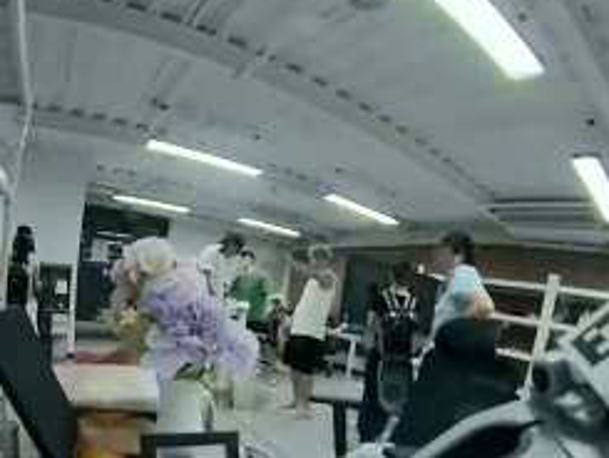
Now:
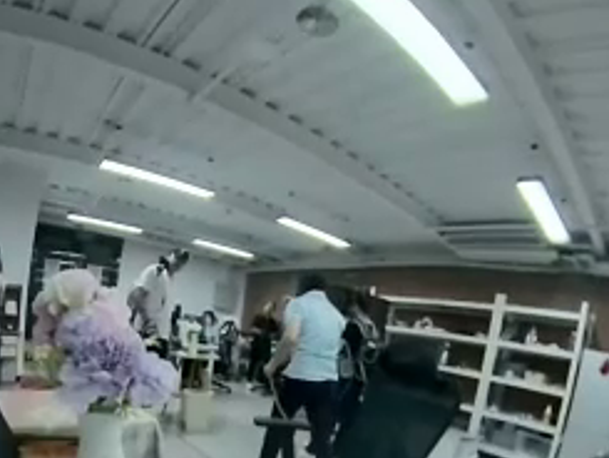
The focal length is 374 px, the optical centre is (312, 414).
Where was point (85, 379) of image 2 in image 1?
[173, 344]
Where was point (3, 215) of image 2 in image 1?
[52, 196]
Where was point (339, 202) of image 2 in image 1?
[388, 179]
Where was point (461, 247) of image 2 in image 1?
[513, 225]
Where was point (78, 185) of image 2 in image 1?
[124, 166]
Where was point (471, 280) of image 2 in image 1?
[523, 259]
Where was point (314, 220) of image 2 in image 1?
[362, 197]
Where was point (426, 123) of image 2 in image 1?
[478, 97]
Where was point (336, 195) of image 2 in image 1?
[385, 171]
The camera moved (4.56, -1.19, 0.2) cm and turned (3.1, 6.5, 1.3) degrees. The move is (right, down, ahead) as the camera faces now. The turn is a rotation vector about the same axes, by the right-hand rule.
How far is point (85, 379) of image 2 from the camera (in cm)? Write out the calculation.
In image 1: (173, 344)
Lens distortion: too large to triangulate
Depth ≈ 32.8 cm
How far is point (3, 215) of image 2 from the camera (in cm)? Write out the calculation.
In image 1: (52, 196)
Lens distortion: too large to triangulate
Depth ≈ 349.9 cm
